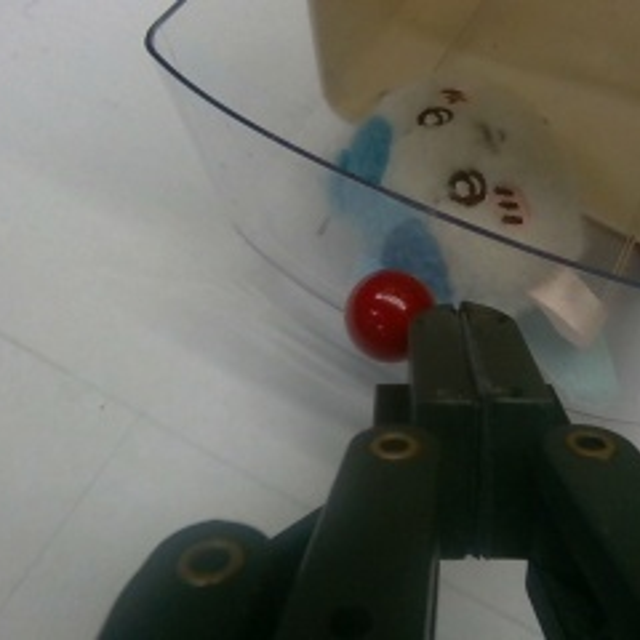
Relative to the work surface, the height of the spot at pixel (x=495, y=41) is 0.02 metres.
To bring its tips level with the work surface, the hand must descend 0.05 metres.
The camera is 0.15 metres above the work surface.
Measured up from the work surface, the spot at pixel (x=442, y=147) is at 0.02 metres.
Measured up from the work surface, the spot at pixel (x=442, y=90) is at 0.02 metres.
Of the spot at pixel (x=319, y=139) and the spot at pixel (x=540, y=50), the spot at pixel (x=319, y=139) is lower.
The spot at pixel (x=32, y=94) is 0.00 metres above the work surface.
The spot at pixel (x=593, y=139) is 0.02 metres above the work surface.
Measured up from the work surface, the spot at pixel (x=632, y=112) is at 0.02 metres.
